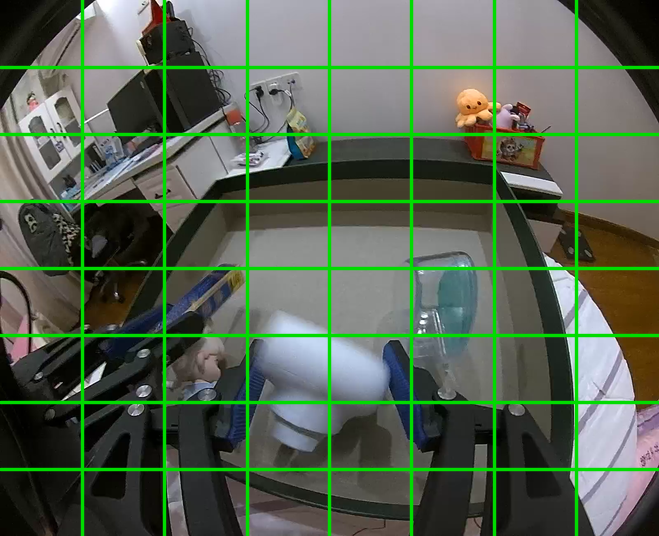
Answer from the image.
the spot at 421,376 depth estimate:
8.6 cm
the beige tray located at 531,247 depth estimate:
11.3 cm
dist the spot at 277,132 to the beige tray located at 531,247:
126.4 cm
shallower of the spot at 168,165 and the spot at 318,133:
The spot at 168,165
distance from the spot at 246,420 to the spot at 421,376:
6.6 cm
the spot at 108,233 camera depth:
117.7 cm
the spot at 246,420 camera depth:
7.8 cm
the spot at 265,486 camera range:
7.3 cm
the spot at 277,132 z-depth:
108.7 cm
